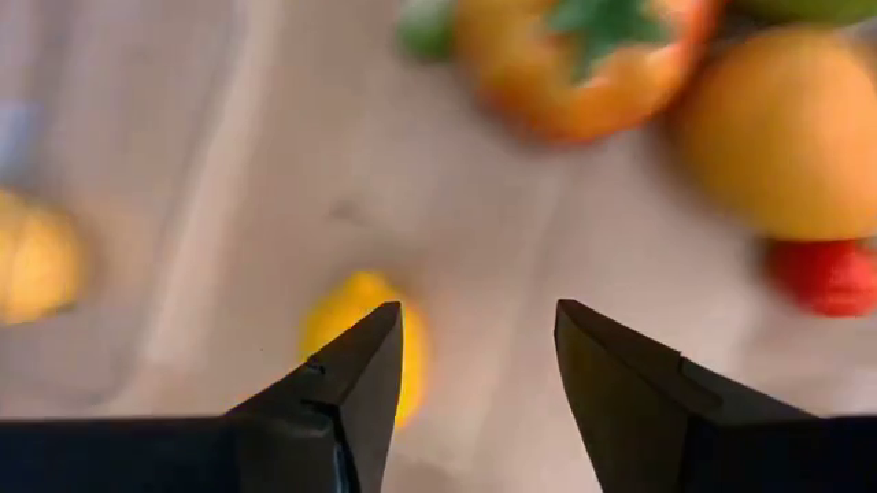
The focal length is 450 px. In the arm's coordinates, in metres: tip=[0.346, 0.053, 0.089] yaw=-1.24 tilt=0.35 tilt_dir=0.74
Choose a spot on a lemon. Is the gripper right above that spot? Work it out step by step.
Lemon: pixel (352, 304)
Where the gripper would land: (491, 281)
Offset right in the image ≈ -0.060 m
Offset up in the image ≈ -0.009 m
Image right, in the arm's axes = (cos(yaw), sin(yaw)) = (cos(-1.24), sin(-1.24)) = (0.325, -0.946)
Image up, in the arm's axes = (-sin(yaw), cos(yaw)) = (0.946, 0.325)
Move = offset right × image right + offset up × image up = -0.060 × (0.325, -0.946) + (-0.009) × (0.946, 0.325) = (-0.028, 0.054) m
Goal = tip + move = (0.346, 0.053) + (-0.028, 0.054) = (0.318, 0.107) m
Distance to move = √((-0.028)² + 0.054²) = 0.061 m
Lined up (within 0.02 m)? 0.061 ≥ 0.02, so no
